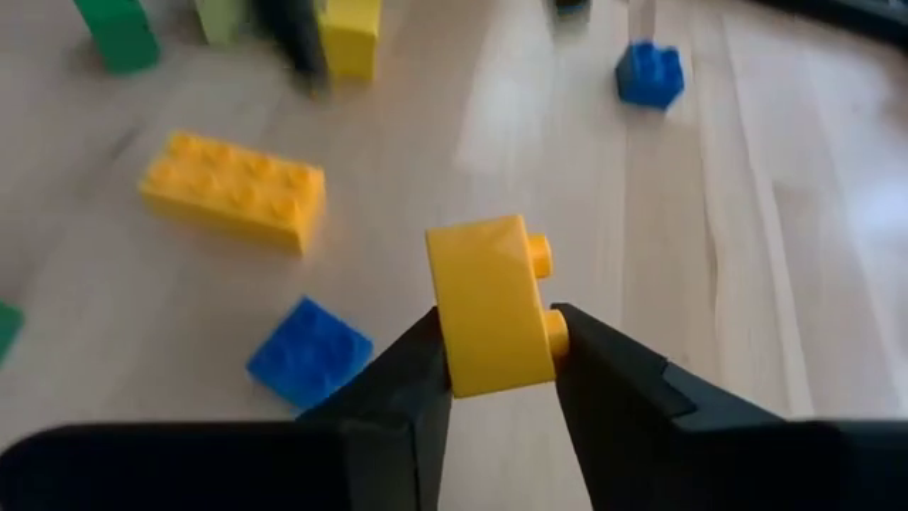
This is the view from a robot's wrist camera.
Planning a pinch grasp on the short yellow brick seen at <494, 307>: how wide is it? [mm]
19 mm
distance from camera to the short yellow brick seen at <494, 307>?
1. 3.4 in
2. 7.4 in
1
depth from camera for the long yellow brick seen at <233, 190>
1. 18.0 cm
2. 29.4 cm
1
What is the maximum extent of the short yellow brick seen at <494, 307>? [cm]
3.2 cm
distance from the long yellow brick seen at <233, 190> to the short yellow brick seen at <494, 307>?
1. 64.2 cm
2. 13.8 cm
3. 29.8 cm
2
